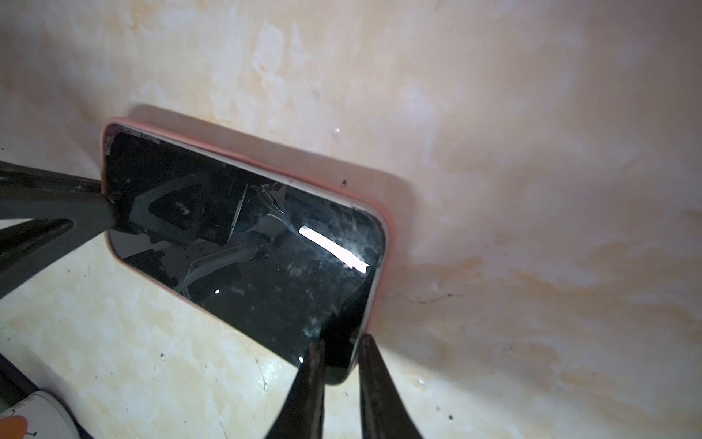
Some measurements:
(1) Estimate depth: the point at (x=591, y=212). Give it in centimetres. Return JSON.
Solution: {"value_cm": 7.5}
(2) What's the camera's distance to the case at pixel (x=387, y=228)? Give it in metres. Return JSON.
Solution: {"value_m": 0.095}
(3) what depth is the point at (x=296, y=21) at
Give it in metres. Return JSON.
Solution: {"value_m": 0.094}
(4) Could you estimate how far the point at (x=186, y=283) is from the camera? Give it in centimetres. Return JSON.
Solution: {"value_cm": 12.4}
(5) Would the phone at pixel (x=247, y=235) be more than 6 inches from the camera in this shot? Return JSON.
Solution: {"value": false}
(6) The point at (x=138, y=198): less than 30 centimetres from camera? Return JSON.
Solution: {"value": true}
